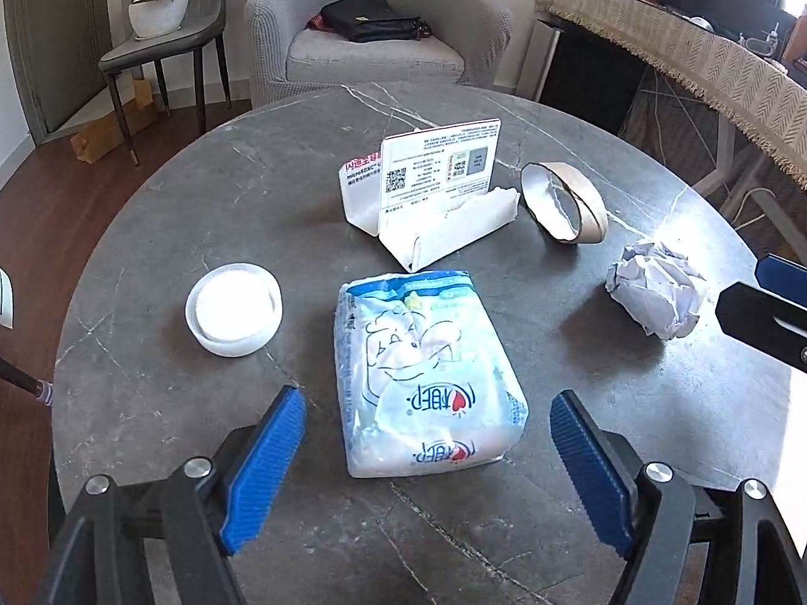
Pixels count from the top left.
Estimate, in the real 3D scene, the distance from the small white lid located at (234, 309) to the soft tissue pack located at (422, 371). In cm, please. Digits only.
7.4
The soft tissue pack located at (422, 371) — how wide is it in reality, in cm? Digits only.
5.8
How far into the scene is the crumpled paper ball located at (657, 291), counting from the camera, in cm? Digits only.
14.7
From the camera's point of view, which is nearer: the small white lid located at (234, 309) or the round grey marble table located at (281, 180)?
small white lid
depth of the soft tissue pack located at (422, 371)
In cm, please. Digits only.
11.8
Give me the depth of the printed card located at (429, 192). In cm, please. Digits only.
17.9
